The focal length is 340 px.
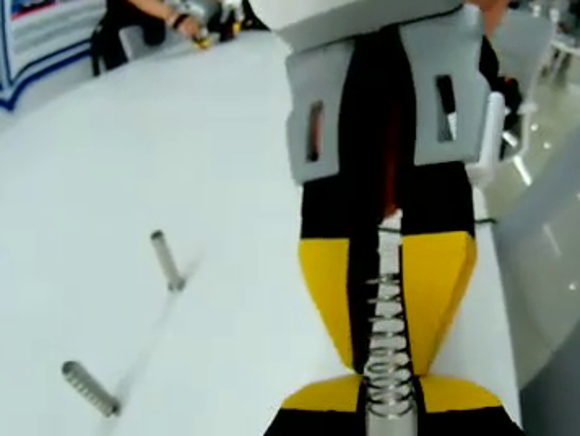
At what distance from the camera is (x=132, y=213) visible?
1.229 feet

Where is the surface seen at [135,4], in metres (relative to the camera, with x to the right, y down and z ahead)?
(-0.677, -0.813, 1.088)

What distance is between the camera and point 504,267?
11.26 inches

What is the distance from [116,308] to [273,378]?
15.3cm

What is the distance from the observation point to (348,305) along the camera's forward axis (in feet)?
0.35

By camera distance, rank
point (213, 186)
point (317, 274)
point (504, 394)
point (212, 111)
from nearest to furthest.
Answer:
point (317, 274)
point (504, 394)
point (213, 186)
point (212, 111)

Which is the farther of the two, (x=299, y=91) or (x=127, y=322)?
(x=127, y=322)

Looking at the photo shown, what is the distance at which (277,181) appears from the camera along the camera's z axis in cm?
41.1

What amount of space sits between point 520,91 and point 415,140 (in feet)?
3.84

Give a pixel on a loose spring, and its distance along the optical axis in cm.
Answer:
[389,345], 10.5 cm

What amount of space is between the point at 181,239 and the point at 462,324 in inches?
10.50

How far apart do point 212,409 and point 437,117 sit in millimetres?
212

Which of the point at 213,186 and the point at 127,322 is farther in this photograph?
the point at 213,186

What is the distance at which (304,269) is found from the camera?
11.9 cm

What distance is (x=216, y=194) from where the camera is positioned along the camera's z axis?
394 mm

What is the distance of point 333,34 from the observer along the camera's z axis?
0.12 meters

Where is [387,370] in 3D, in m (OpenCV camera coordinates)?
(0.030, 0.052, 0.105)

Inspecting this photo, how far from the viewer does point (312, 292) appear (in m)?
0.12
